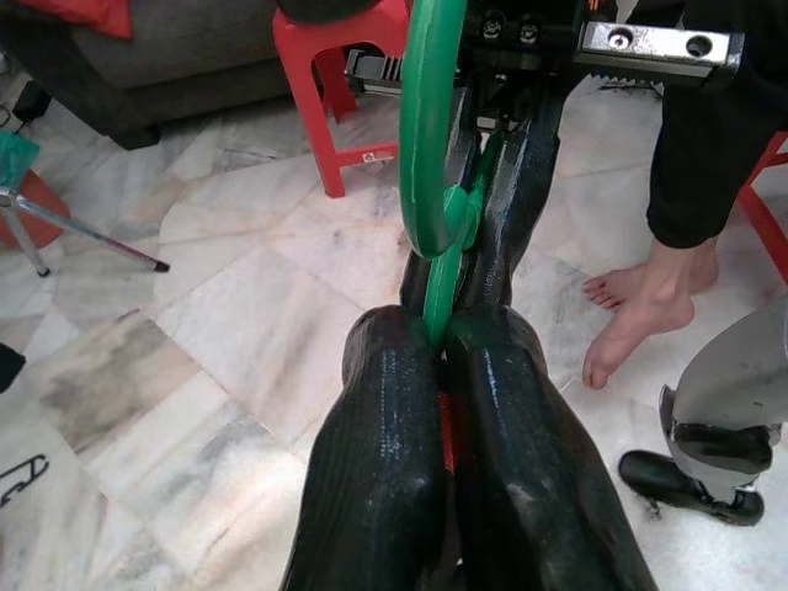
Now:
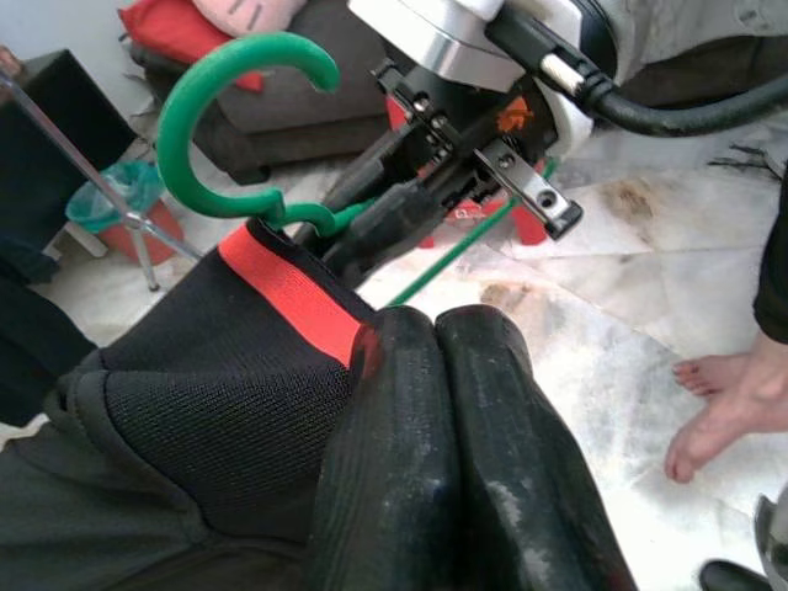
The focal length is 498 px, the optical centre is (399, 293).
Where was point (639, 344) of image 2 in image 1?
[551, 268]
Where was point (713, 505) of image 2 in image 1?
[625, 404]
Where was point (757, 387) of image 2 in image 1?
[655, 291]
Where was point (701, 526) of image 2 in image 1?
[616, 424]
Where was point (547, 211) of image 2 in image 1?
moved
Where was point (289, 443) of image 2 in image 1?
moved
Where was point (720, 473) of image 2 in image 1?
[630, 375]
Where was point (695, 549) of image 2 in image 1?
[612, 446]
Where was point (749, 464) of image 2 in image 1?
[652, 363]
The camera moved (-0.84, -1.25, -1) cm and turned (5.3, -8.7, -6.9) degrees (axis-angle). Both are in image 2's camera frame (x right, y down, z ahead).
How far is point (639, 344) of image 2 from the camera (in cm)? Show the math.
Same point in image 1: (551, 268)
Lens distortion: small
Corrected for the turn = (551, 268) rotated by (-5.3, 8.7, 6.9) degrees = (638, 338)
Disparity in y = 338 - 344 = -6 px, too small to triangulate
Estimated depth ≈ 94.6 cm
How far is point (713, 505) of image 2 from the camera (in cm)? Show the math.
Same point in image 1: (625, 404)
Lens distortion: small
Corrected for the turn = (625, 404) rotated by (-5.3, 8.7, 6.9) degrees = (712, 500)
Disparity in y = 500 - 505 = -5 px, too small to triangulate
Estimated depth ≈ 76.7 cm
